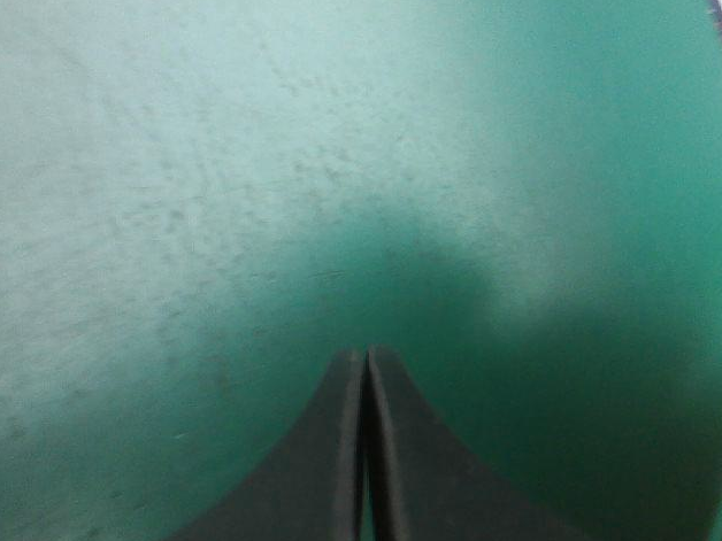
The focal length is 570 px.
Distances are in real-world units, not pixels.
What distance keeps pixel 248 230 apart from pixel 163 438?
10.1 centimetres

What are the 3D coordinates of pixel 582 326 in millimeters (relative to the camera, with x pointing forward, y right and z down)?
(423, 162, 41)

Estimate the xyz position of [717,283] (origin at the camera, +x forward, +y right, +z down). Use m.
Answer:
(0.564, 0.349, 0.012)

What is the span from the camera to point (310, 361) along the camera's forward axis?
28.4cm

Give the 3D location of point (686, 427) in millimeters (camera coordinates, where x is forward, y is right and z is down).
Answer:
(476, 265, 128)

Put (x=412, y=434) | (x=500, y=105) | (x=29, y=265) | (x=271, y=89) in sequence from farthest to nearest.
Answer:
(x=500, y=105) > (x=271, y=89) > (x=29, y=265) > (x=412, y=434)

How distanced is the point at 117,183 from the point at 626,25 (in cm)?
54.4

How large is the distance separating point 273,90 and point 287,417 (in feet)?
0.560

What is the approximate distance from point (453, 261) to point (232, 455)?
0.178 metres

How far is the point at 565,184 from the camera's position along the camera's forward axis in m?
0.449

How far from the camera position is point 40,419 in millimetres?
213

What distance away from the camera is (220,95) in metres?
0.284

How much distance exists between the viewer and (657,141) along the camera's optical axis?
55.7cm

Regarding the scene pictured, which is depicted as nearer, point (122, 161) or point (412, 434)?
point (412, 434)

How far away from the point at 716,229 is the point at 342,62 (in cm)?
46.0

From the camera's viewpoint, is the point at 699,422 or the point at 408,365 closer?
the point at 408,365

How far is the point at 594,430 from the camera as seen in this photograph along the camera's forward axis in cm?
40.6

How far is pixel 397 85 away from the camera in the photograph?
361 mm

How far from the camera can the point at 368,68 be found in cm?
35.0

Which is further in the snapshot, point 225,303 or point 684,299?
point 684,299

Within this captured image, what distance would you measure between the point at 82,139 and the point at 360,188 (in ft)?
0.479

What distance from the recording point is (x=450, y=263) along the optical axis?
14.04 inches

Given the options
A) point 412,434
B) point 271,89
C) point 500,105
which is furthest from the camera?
point 500,105
